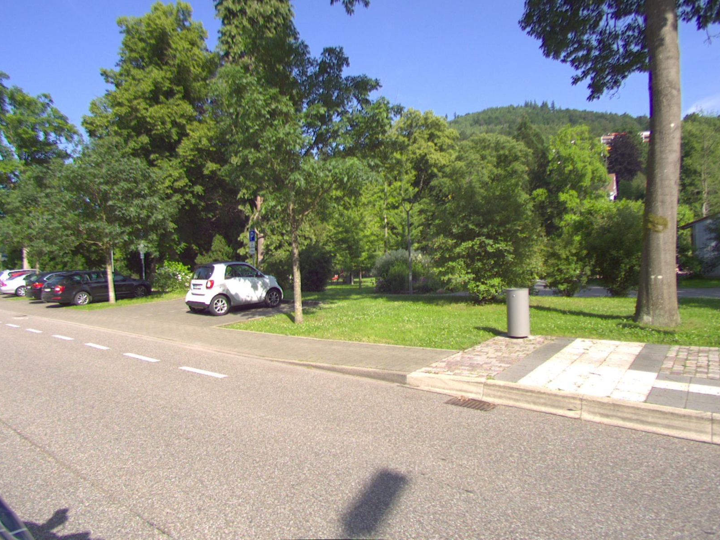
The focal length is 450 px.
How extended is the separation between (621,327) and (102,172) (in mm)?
16718

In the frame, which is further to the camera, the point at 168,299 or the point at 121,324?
the point at 168,299

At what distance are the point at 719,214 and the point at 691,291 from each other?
71265mm

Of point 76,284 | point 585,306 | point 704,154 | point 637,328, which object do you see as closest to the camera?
point 637,328

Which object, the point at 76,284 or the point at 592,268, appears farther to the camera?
the point at 76,284

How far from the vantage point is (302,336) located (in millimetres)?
8966

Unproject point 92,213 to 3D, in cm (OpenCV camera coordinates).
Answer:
(-1105, -226, 1797)

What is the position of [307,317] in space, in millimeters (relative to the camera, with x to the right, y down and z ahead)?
(-1413, 1223, 11943)

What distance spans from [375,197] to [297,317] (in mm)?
21532

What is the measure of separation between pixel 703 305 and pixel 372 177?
24.7 feet

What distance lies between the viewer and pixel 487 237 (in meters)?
11.3

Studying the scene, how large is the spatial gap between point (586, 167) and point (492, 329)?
84183 millimetres

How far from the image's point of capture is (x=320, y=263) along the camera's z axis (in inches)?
738

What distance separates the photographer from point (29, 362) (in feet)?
24.4

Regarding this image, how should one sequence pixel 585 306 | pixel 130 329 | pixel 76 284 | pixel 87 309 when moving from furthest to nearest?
pixel 76 284 → pixel 87 309 → pixel 130 329 → pixel 585 306

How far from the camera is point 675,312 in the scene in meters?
7.87

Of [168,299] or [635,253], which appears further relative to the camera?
[168,299]

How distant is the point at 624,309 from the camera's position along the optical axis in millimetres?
9982

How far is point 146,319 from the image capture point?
1321 cm

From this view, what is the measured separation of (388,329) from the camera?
881cm

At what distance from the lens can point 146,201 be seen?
17.0 meters

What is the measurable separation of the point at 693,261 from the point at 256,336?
1857cm

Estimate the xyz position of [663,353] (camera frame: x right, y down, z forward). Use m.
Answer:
(3.88, 1.04, 5.97)
